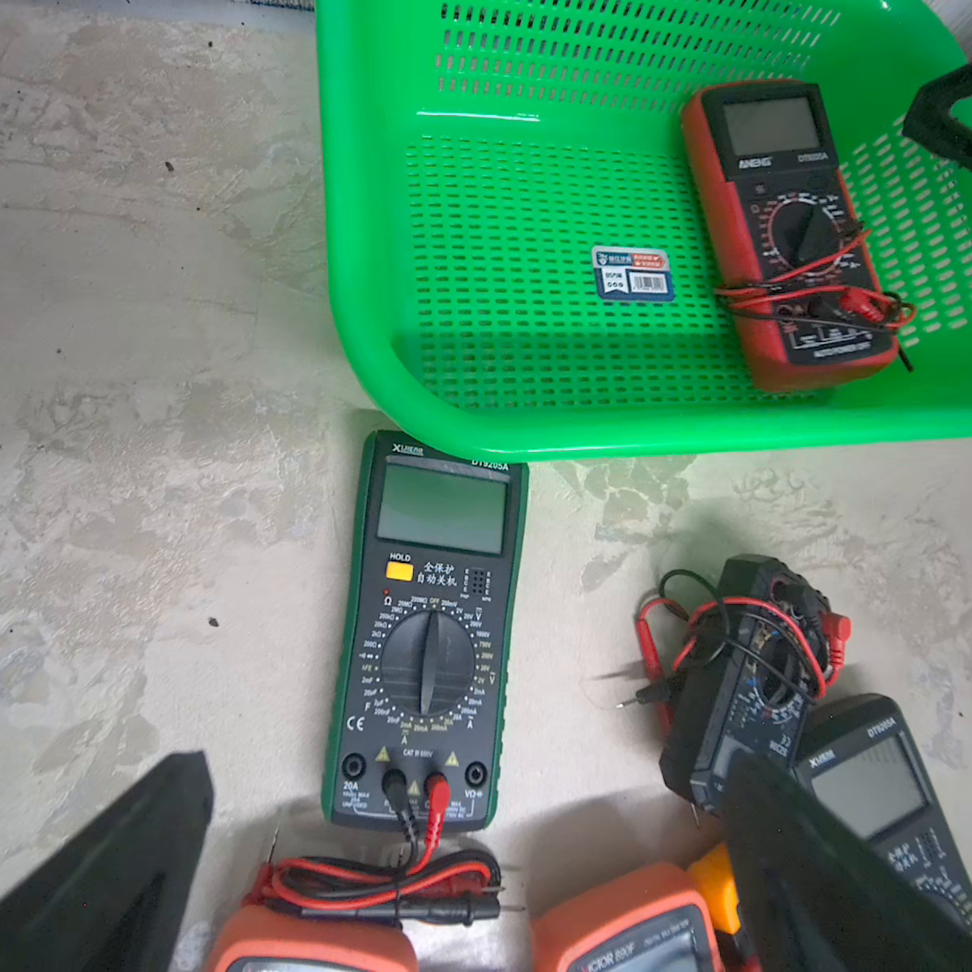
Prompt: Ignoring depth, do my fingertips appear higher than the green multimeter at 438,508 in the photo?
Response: No.

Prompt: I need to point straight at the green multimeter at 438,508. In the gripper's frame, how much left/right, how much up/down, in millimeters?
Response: It's 18 mm left and 47 mm down in the gripper's frame.

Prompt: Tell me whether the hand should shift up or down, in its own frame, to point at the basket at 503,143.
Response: To aim directly at the basket at 503,143, the end effector must shift, in its own frame, up.

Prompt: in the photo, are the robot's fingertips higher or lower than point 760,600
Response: The robot's fingertips are lower in the photo.

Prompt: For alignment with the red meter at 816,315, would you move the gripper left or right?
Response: right

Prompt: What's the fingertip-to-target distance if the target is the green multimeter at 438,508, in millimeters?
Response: The green multimeter at 438,508 is 177 mm away.

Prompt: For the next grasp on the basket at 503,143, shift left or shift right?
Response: Right, no doubt.

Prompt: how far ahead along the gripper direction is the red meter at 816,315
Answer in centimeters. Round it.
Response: 26 cm.

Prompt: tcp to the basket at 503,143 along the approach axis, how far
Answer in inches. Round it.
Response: 13 in or so.

